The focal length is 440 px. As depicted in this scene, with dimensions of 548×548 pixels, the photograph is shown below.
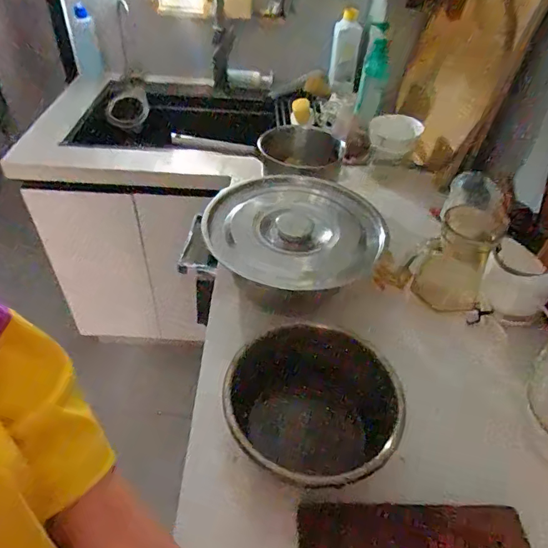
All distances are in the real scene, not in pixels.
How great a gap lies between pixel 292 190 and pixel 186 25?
82.5cm

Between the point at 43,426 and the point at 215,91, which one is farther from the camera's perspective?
the point at 215,91

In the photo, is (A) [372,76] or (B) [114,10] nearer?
(A) [372,76]

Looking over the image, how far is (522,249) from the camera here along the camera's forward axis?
0.695m

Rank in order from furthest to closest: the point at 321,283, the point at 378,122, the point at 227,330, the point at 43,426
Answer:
the point at 378,122, the point at 227,330, the point at 321,283, the point at 43,426

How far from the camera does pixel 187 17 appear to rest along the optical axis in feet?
4.254

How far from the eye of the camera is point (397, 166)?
111.5cm

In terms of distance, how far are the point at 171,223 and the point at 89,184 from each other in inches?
9.08

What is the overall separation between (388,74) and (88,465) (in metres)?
1.061

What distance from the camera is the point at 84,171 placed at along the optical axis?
111.5cm

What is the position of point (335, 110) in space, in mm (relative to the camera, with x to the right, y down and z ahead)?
(157, -420, 1115)

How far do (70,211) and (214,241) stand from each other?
66.2 centimetres

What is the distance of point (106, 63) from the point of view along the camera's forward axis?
1.341 meters

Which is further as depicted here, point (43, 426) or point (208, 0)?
point (208, 0)

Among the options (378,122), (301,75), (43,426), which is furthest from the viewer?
(301,75)

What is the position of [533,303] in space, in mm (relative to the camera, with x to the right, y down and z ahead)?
(423, 48, 712)

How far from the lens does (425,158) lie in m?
1.054

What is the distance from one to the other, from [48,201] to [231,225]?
684 millimetres

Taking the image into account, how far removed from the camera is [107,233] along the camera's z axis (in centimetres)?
117.3

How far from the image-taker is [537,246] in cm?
68.2

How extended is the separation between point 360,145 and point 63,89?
103.1 cm

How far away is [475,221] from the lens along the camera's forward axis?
73.2 cm

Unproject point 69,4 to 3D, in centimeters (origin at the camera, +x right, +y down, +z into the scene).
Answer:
(-60.7, -79.8, 128.1)
